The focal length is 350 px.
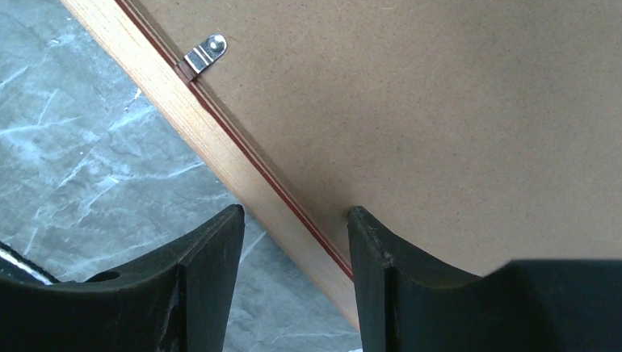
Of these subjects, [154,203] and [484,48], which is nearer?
[484,48]

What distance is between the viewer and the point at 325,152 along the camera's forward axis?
0.143 m

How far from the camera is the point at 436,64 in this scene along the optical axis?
0.433 ft

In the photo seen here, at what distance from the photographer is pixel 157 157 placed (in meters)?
0.151

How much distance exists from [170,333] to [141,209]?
10.1 cm

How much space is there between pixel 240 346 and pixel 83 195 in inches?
4.40

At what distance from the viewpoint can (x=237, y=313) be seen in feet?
0.603

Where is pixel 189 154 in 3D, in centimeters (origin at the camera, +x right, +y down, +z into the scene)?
(-5.3, -0.9, 15.1)

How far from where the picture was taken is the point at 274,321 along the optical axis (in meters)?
0.187

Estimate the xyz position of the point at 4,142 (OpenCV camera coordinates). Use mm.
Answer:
(-130, -14, 146)

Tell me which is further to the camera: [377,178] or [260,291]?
[260,291]

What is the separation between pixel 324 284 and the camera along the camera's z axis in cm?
15.6

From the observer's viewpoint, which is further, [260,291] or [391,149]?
[260,291]

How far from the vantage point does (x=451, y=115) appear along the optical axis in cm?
14.0

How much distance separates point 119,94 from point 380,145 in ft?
0.354

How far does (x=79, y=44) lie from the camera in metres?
0.133

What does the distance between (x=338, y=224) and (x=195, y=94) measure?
3.17 inches

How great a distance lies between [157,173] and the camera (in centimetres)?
15.3

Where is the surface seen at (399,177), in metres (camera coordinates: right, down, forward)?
(0.038, 0.000, 0.149)

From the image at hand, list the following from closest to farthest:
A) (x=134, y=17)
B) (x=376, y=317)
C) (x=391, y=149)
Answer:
1. (x=376, y=317)
2. (x=134, y=17)
3. (x=391, y=149)

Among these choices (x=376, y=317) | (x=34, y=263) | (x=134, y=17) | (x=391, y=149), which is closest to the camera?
(x=376, y=317)

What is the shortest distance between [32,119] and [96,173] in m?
0.032

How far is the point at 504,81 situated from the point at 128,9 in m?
0.140
